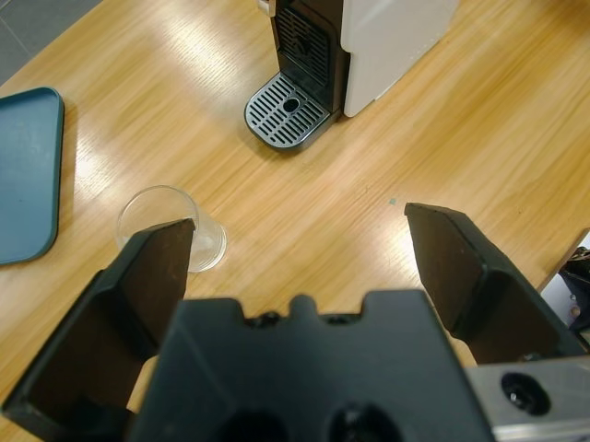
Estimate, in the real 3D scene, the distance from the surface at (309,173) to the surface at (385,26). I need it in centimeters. 15.2 centimeters.
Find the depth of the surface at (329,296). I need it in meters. 0.292 meters.
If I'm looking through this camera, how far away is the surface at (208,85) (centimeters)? 35.6 centimeters.
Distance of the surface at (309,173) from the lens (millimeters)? 322 millimeters.
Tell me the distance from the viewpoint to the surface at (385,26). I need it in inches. 9.2 inches.
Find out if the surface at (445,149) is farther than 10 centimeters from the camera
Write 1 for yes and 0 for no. 1
